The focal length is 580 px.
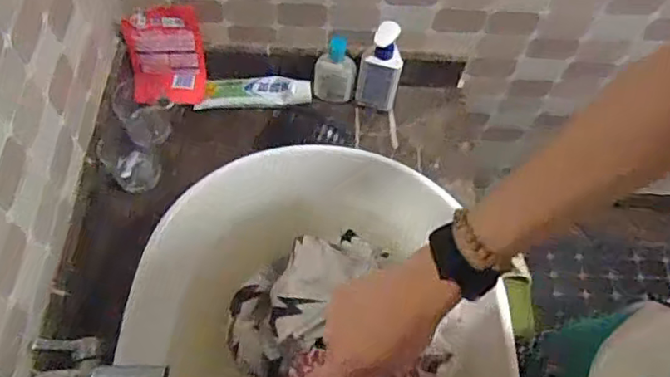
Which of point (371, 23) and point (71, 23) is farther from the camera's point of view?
point (371, 23)

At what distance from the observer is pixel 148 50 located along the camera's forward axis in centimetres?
86.3

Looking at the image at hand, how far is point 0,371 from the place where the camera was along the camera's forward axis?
0.597 metres

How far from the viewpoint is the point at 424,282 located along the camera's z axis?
48.3cm

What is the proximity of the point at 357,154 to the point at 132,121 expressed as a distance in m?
0.355

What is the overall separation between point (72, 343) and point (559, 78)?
802mm

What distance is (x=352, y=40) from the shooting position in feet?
2.825

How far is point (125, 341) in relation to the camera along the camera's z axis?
60.7 cm

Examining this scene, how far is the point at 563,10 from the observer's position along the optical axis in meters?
0.804

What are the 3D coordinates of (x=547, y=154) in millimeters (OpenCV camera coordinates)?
(166, -27, 461)

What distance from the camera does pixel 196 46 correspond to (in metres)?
0.870

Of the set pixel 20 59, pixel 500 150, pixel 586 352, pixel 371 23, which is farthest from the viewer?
pixel 500 150

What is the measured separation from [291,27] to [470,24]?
0.260m

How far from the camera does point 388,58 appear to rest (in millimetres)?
831

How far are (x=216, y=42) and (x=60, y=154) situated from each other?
29.4 cm

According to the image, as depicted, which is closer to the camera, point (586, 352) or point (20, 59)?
point (20, 59)

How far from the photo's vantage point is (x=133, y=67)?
2.847ft

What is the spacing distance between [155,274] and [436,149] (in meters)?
0.489

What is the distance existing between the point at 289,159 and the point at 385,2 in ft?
0.888

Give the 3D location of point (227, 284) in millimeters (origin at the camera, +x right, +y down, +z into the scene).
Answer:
(-127, 113, 679)

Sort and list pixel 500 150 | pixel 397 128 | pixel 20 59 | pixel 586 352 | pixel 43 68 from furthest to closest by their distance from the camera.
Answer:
pixel 500 150
pixel 397 128
pixel 586 352
pixel 43 68
pixel 20 59

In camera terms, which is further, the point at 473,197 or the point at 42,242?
the point at 473,197

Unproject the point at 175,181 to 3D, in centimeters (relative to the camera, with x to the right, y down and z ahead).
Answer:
(-23.8, -1.1, 85.6)
